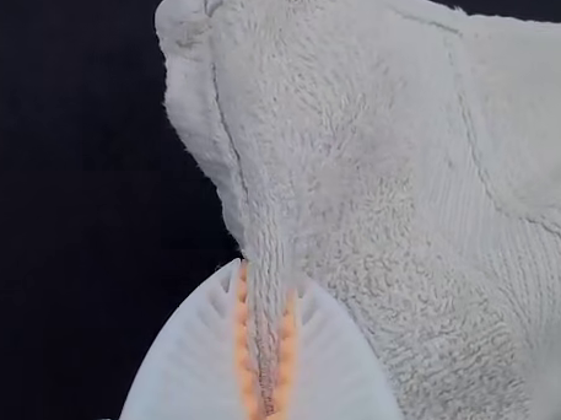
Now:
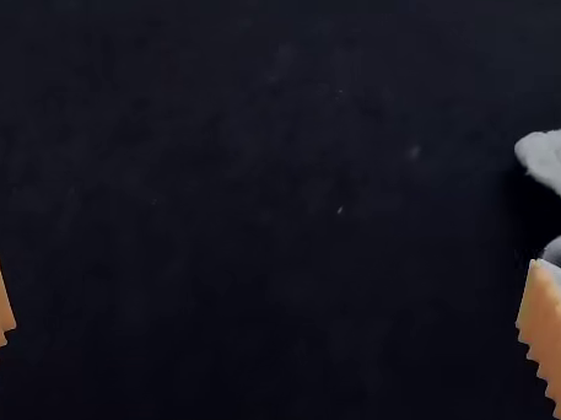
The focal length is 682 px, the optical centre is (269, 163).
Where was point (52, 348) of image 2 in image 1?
out of view
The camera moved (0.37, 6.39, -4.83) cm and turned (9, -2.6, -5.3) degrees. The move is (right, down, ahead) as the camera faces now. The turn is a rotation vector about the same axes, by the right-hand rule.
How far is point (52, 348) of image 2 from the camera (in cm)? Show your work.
Match in image 1: out of view, so can't triangulate
Depth by eye ≈ 18.2 cm
